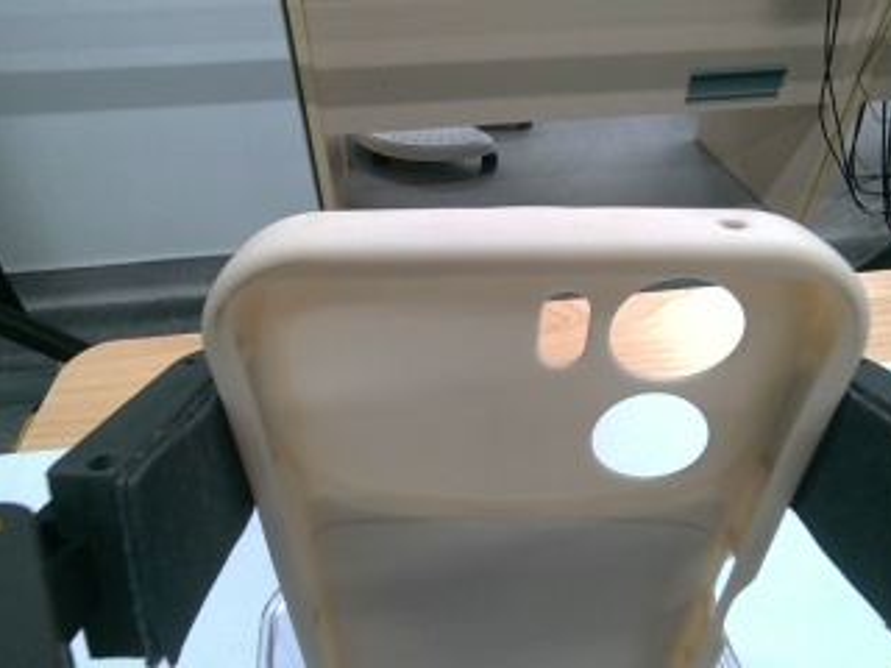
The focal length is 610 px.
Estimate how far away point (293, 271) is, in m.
0.07
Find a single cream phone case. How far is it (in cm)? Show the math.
Pixel: (530, 430)
Endpoints: (238, 436), (819, 436)
Apparent size = 819 - 238 = 581 px
Physical size ≈ 7.8 cm
Distance = focal length × physical size / apparent size = 610 × 7.8 / 581 = 8.2 cm
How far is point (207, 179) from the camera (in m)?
1.25
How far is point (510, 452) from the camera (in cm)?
8.5
